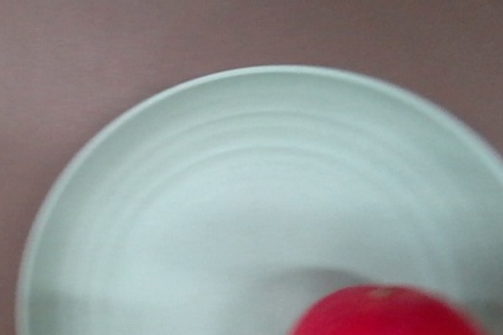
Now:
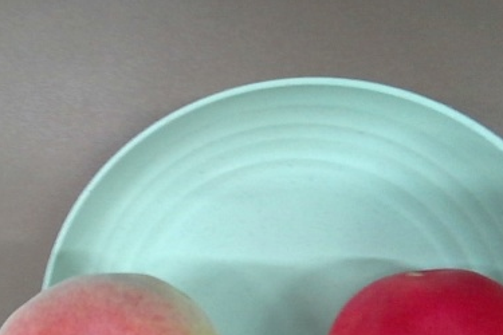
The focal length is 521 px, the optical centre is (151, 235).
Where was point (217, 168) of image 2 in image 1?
[216, 146]
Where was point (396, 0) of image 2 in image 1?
[410, 8]
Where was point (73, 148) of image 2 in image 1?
[79, 109]
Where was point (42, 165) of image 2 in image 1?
[46, 122]
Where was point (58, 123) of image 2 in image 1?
[67, 83]
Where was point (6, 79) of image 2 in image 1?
[22, 33]
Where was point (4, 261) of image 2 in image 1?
out of view
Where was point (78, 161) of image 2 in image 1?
[82, 122]
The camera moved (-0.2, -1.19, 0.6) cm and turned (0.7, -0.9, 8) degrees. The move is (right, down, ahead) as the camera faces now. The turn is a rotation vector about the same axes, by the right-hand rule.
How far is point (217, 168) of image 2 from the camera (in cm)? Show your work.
Match in image 1: (216, 146)
Lens distortion: small
Corrected for the turn = (216, 146) rotated by (-0.7, 0.9, -8) degrees = (212, 144)
Disparity in y = 144 - 168 = -24 px
Pixels from centre = 144 - 235 = -91 px
Depth = (focal length * move down - pixels from centre * move ahead) / disparity = (521 * (-1.19) - (-91) * 0.6) / (-24) = (-619.99 - (-54.6)) / (-24) = -565.39 / (-24) = 23.6 cm
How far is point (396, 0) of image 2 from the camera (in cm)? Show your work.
Match in image 1: (410, 8)
Lens distortion: small
Corrected for the turn = (410, 8) rotated by (-0.7, 0.9, -8) degrees = (385, -21)
Disparity in y = -21 - 0 = -21 px
Pixels from centre = -21 - 235 = -256 px
Depth = (focal length * move down - pixels from centre * move ahead) / disparity = (521 * (-1.19) - (-256) * 0.6) / (-21) = (-619.99 - (-153.6)) / (-21) = -466.39 / (-21) = 22.2 cm
